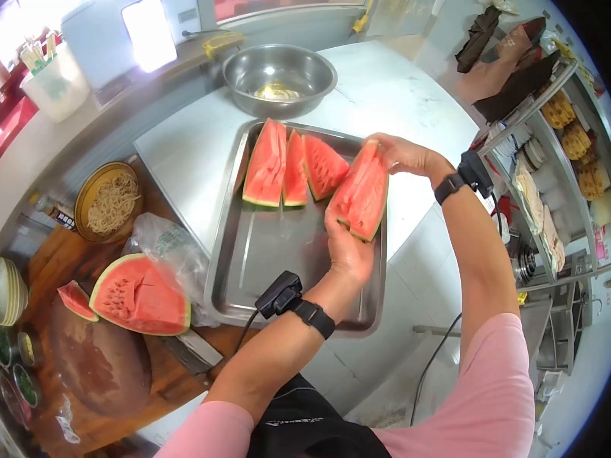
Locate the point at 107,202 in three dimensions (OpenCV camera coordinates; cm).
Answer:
(-43.7, -6.4, 38.2)

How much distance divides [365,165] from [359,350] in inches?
44.44

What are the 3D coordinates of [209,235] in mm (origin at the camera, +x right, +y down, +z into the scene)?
(-173, 12, 400)

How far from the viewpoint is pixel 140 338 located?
372mm

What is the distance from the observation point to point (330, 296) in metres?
0.286

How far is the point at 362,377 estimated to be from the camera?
110.5 centimetres

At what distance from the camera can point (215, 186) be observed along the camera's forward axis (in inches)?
16.99

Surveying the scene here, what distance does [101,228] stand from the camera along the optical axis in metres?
0.389

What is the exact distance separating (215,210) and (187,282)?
144 millimetres

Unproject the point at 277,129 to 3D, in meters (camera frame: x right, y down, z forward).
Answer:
(-0.046, -0.179, 0.395)

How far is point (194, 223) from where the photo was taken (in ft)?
1.318

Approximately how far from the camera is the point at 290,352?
23.9cm

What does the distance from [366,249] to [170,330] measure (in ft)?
1.240

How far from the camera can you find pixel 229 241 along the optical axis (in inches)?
14.74

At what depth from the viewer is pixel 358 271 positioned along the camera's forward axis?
0.309 m
